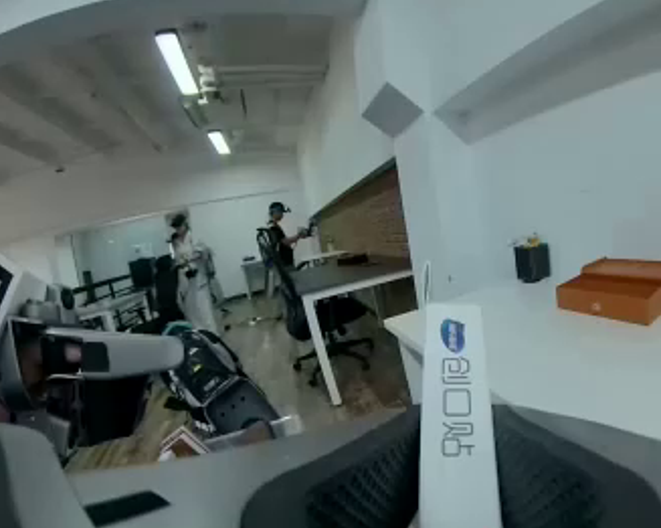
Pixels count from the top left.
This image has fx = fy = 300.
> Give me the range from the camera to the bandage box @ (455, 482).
0.082 metres
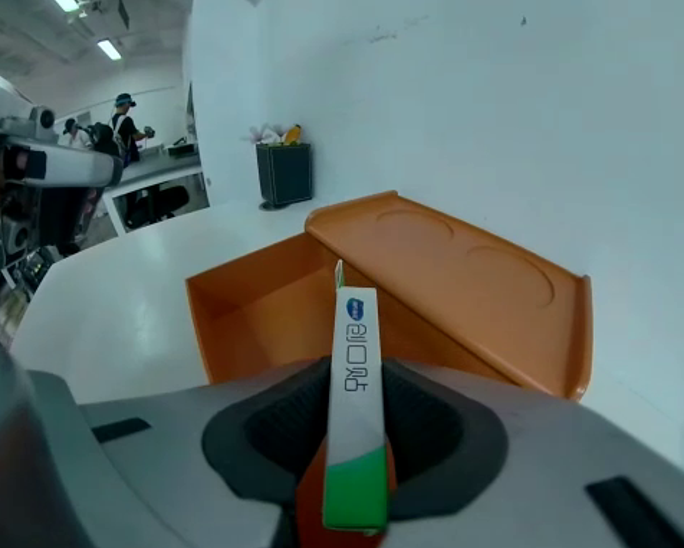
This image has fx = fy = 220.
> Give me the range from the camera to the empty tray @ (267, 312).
0.214 metres
